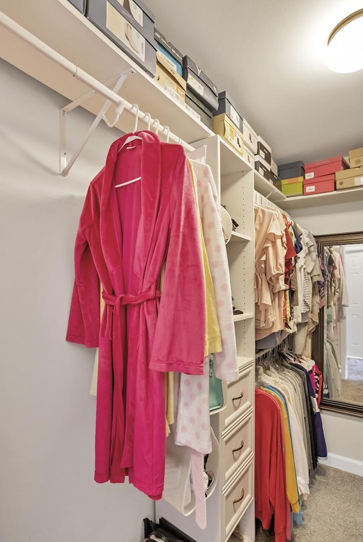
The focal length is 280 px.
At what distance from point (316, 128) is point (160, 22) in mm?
1294

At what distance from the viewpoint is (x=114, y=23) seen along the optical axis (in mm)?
822

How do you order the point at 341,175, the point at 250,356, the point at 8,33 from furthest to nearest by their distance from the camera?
the point at 341,175 > the point at 250,356 > the point at 8,33

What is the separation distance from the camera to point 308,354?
2.61 meters

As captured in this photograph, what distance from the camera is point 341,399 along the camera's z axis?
247 cm

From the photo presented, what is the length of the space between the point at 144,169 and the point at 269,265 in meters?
0.97

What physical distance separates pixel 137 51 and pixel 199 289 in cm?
79

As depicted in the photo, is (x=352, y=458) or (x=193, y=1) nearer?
(x=193, y=1)

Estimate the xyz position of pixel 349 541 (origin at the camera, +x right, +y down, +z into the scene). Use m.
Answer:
(0.96, 1.55, 1.60)

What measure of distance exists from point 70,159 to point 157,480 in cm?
112

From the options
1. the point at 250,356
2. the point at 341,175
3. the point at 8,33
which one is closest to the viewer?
the point at 8,33

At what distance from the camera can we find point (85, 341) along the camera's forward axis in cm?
101

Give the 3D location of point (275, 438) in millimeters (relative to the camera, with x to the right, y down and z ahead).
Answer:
(531, 947, 1582)

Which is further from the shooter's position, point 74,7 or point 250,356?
point 250,356

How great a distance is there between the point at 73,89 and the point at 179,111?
393mm

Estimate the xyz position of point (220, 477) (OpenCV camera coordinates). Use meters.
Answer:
(0.17, 0.90, 1.22)

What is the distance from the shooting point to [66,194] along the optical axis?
1076 millimetres

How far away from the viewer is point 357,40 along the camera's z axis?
1181mm

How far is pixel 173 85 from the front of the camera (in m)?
1.14

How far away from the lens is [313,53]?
1347 millimetres

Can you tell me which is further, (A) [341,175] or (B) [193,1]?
(A) [341,175]

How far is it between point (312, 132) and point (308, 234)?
2.47ft

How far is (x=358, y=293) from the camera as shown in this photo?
7.89 ft
